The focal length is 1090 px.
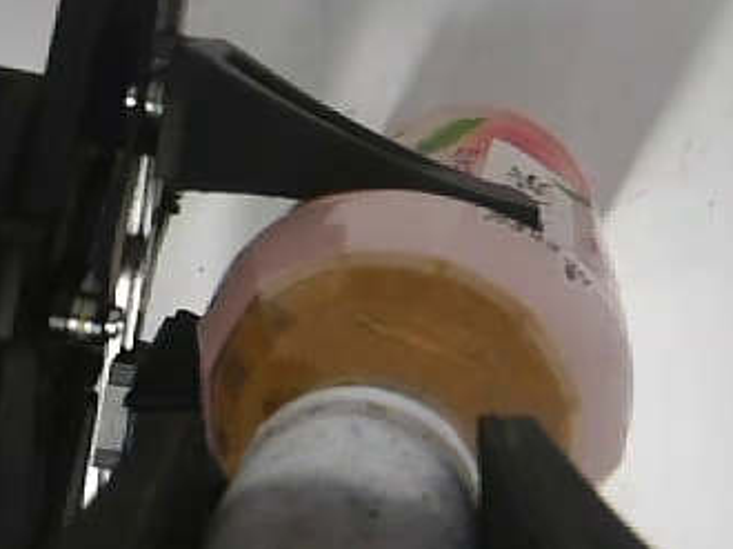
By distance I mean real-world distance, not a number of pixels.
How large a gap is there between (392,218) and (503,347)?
0.03 meters

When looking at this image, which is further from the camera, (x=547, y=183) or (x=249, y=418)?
(x=547, y=183)

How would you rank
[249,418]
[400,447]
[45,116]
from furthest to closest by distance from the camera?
[45,116], [249,418], [400,447]

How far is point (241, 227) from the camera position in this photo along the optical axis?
1.099 ft

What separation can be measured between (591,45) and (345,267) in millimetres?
181

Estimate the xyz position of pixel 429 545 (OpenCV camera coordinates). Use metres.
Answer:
(0.006, 0.026, 0.106)

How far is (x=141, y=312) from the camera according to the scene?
221 millimetres

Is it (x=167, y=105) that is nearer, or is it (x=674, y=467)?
(x=167, y=105)

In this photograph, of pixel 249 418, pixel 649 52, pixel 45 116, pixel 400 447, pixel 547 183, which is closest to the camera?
pixel 400 447

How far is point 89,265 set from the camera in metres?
0.19

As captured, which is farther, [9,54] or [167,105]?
[9,54]

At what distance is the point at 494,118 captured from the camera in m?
0.28

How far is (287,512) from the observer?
4.21 inches

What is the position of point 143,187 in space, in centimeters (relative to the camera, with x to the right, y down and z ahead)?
(-4.1, -1.6, 20.1)

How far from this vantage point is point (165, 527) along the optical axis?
0.307 feet

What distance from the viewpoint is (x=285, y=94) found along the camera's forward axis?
0.19 m

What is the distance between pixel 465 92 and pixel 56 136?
15.7cm

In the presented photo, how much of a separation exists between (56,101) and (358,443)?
10.0 centimetres

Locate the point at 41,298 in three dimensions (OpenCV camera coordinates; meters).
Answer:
(-0.053, 0.004, 0.178)

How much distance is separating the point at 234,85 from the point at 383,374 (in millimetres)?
71

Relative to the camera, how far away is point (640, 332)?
1.052 ft

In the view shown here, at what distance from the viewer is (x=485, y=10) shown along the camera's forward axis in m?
0.31

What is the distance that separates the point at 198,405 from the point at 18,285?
42mm
